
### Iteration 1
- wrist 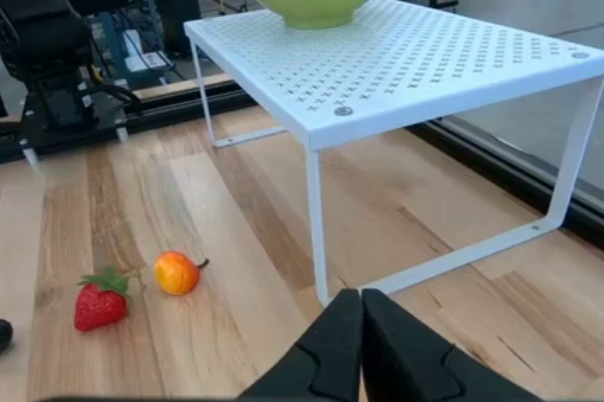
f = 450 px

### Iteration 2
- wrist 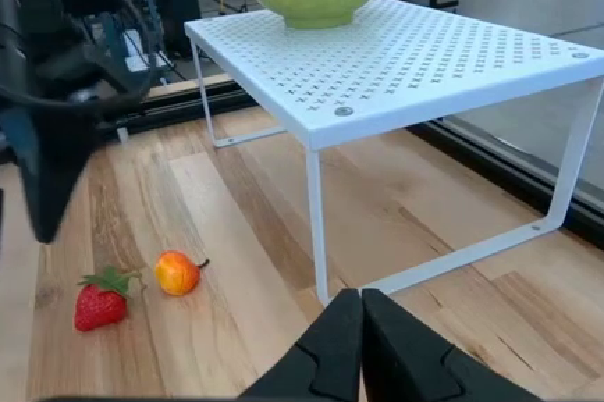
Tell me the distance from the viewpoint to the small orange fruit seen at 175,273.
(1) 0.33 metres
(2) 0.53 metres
(1)

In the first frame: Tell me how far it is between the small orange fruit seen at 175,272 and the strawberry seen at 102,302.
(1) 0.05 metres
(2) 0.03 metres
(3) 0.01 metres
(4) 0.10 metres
(1)

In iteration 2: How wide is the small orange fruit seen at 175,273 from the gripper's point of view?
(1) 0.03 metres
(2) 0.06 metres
(1)

